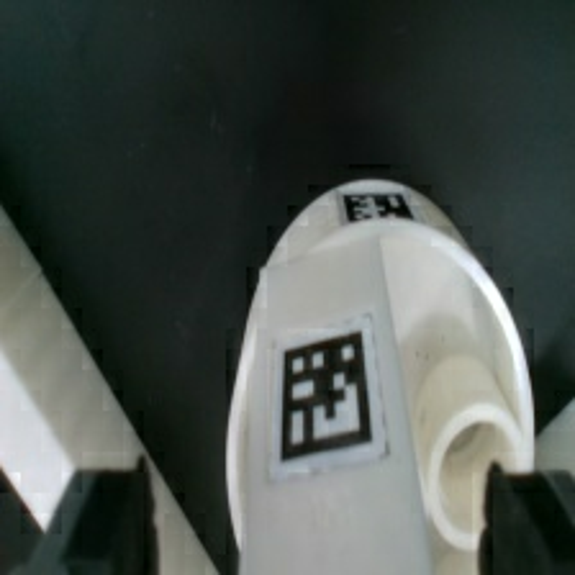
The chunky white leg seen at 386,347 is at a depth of 95 mm.
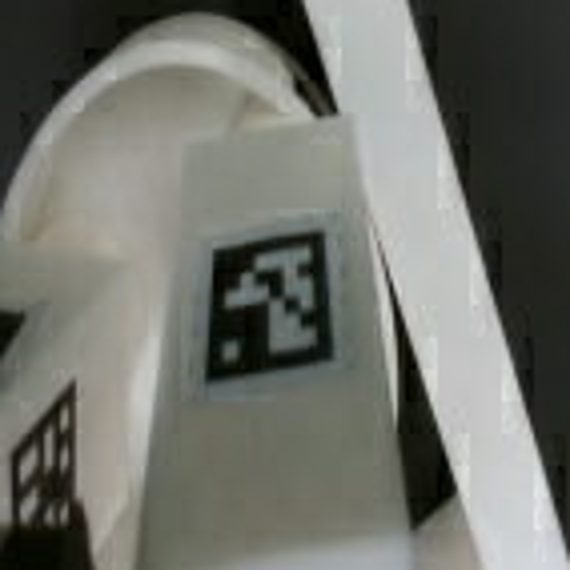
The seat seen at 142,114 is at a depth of 160 mm.
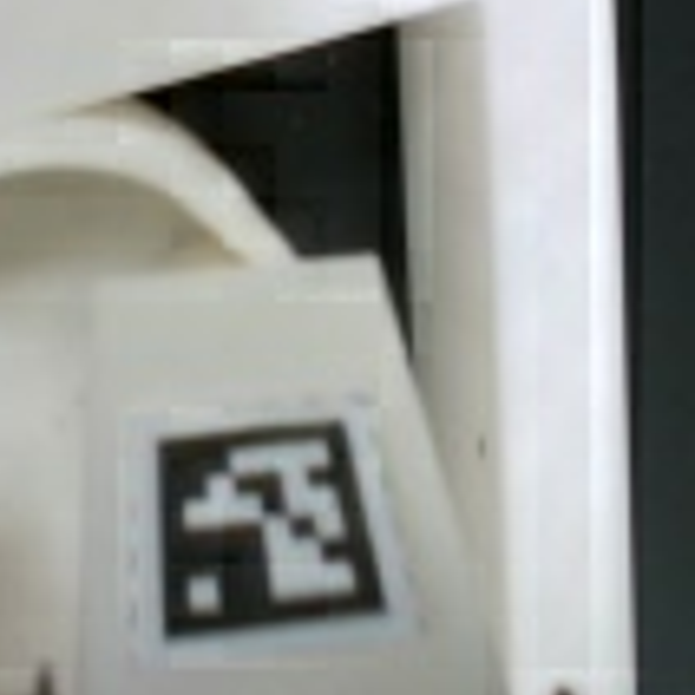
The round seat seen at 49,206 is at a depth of 141 mm.
